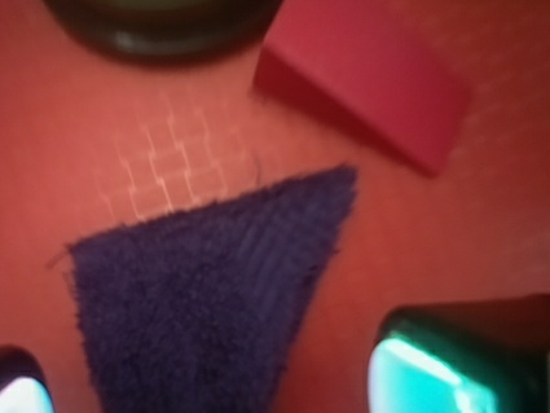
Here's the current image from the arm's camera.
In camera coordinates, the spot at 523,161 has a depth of fourteen centimetres.
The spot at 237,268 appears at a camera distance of eleven centimetres.
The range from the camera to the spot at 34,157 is twelve centimetres.
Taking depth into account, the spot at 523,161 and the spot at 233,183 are nine centimetres apart.
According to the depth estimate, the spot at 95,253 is ten centimetres from the camera.
